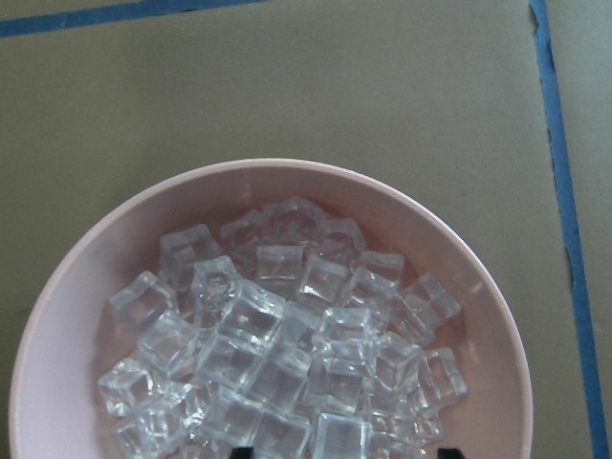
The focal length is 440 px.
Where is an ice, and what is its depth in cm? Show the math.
Location: (147, 296)
Opposite edges: (116, 319), (167, 285)
Size in the image = sqrt((167 - 116)**2 + (319 - 285)**2) = 61 px
True size ~ 2.9 cm
Distance = focal length * true size / size in the image = 440 * 2.9 / 61 = 20.9 cm
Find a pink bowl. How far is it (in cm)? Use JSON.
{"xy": [71, 341], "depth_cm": 19.5}
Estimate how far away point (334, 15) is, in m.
0.269
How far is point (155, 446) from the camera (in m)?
0.210
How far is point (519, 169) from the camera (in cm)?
26.9
